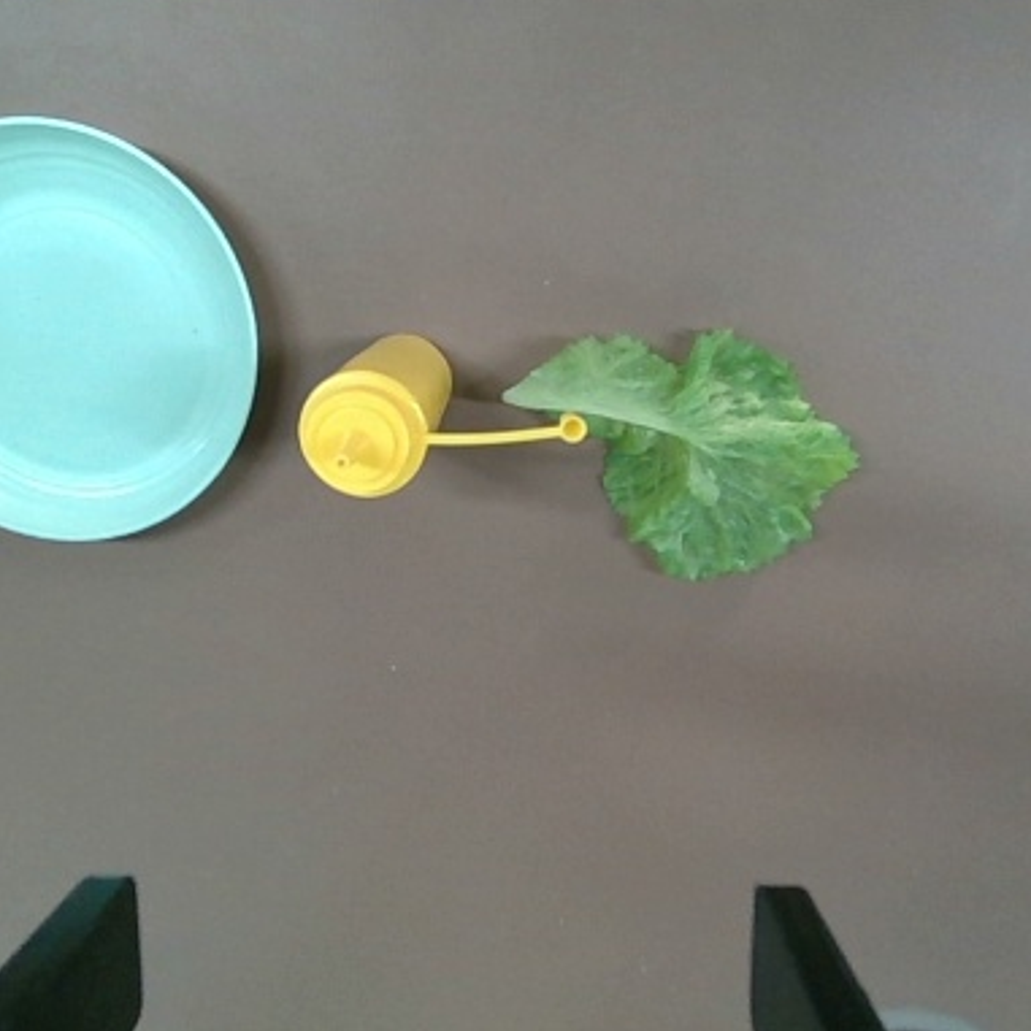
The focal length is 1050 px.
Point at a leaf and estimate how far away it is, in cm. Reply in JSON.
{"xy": [723, 461], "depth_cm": 51.0}
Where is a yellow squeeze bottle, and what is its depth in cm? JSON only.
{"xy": [369, 420], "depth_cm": 37.5}
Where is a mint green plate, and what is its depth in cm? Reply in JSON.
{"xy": [50, 331], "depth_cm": 51.3}
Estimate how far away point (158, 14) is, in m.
0.48
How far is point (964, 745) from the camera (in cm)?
56.8
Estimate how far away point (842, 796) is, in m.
0.58
